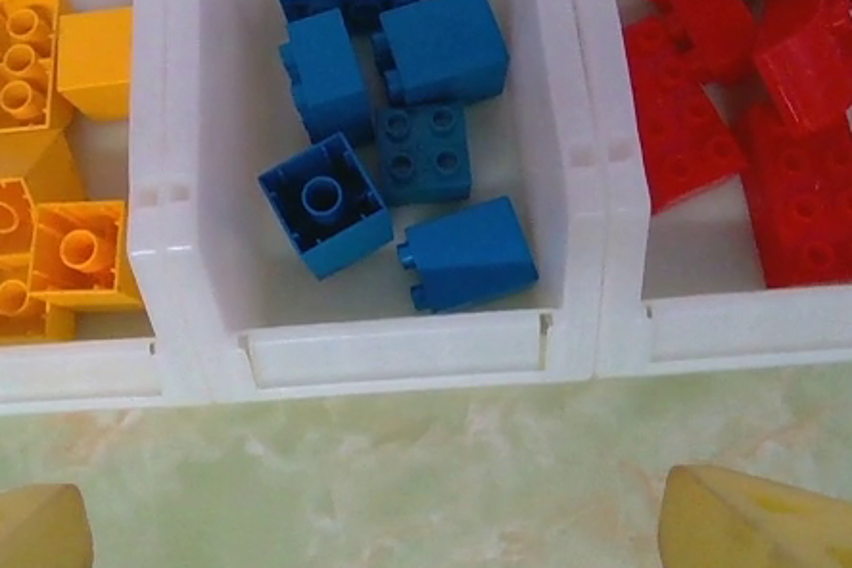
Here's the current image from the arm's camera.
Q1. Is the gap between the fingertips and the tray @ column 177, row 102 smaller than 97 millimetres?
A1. No

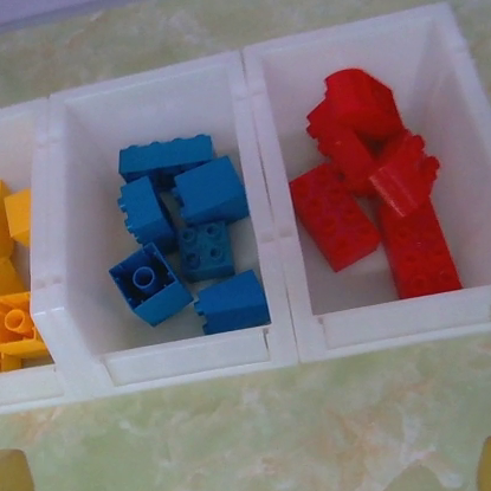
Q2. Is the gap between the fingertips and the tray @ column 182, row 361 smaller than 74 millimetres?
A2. No

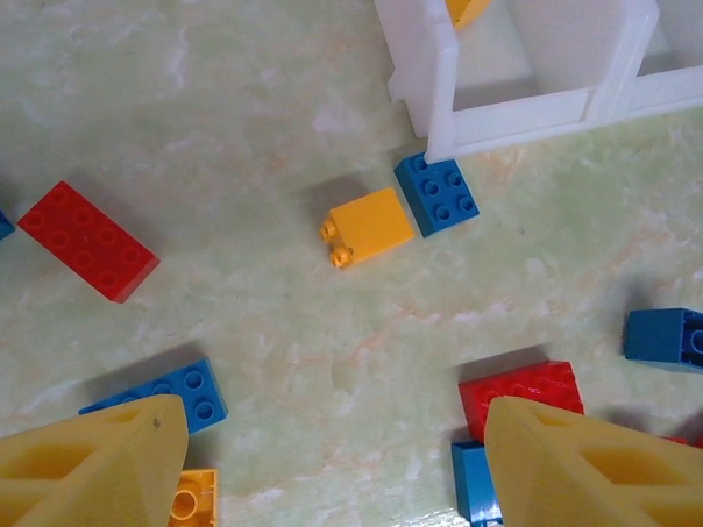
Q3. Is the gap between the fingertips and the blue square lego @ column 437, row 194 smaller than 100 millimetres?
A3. No

